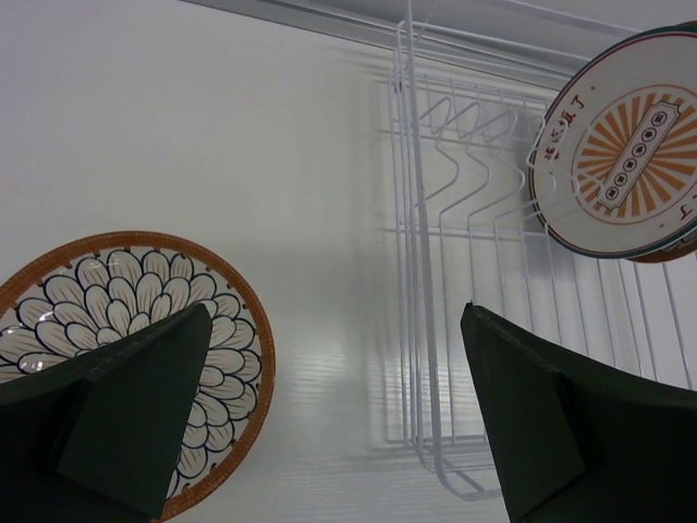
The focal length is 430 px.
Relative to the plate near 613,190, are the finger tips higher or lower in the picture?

lower

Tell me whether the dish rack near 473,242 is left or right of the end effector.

right

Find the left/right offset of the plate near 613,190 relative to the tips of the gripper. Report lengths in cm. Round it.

right 25

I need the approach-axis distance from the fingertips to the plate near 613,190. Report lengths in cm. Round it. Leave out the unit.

22

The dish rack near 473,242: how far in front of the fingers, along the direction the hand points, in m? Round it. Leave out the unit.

0.22

